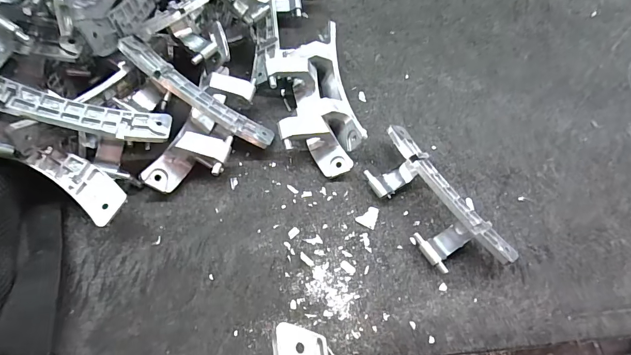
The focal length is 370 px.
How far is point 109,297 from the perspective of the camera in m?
0.286

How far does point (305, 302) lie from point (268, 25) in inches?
11.25

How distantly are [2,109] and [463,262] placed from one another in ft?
1.233

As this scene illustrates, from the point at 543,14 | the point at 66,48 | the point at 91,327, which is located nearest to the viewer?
the point at 91,327

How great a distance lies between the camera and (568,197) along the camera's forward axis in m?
0.358

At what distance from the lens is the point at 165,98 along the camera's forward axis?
0.361 meters

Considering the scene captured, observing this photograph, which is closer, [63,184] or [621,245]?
[63,184]

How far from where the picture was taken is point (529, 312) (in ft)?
0.993

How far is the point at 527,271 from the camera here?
31.9cm

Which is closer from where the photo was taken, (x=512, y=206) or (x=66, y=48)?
(x=66, y=48)

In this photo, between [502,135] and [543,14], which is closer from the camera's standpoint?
[502,135]

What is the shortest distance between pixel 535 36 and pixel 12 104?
0.553m

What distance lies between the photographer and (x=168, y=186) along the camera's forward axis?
12.72 inches

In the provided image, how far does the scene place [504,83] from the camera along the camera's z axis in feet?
1.397

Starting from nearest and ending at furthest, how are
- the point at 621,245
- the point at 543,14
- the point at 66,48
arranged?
the point at 66,48 → the point at 621,245 → the point at 543,14

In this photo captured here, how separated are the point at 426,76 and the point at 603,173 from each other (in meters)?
0.205

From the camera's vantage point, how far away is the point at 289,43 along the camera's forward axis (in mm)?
434

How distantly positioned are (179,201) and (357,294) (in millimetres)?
175

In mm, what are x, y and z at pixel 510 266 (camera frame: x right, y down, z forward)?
(170, 78, 321)

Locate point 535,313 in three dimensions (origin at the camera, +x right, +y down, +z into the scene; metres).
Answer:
(0.181, 0.112, 0.303)

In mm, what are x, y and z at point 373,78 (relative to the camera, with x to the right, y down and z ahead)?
(66, -112, 417)

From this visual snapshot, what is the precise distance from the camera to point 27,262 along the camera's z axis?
0.295 metres

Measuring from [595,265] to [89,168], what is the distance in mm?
436
